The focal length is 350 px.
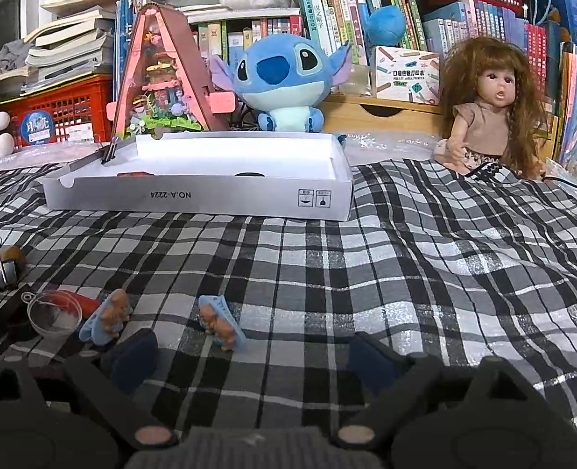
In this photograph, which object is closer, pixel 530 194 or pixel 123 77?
pixel 530 194

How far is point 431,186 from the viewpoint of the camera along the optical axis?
0.371 m

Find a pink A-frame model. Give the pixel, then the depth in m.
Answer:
[162, 71], 0.469 m

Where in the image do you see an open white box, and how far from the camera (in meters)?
(200, 178), 0.275 meters

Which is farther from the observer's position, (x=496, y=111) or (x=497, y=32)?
(x=497, y=32)

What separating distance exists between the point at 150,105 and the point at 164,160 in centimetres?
13.1

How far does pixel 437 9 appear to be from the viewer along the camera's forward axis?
1.805 ft

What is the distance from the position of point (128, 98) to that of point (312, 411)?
0.521 m

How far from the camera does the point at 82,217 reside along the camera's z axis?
278 mm

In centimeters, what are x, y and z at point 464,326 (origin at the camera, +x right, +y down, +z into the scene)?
(9.8, 4.9, 17.0)

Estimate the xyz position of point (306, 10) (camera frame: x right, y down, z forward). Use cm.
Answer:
(4.1, -40.1, 53.1)

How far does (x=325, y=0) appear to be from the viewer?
0.540 metres

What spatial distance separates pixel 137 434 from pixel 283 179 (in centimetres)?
23.6

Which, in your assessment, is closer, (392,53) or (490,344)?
(490,344)

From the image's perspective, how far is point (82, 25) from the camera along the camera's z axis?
47.3 cm

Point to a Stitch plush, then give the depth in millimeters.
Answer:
(284, 75), 445 millimeters

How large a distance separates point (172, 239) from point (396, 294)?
0.162m

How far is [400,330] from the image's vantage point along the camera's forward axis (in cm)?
16.1

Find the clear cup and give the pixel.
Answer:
[55,314]

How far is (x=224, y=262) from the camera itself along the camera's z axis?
22.0cm

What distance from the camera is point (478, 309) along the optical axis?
7.24 inches

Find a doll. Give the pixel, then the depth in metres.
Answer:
(489, 108), 0.447 metres
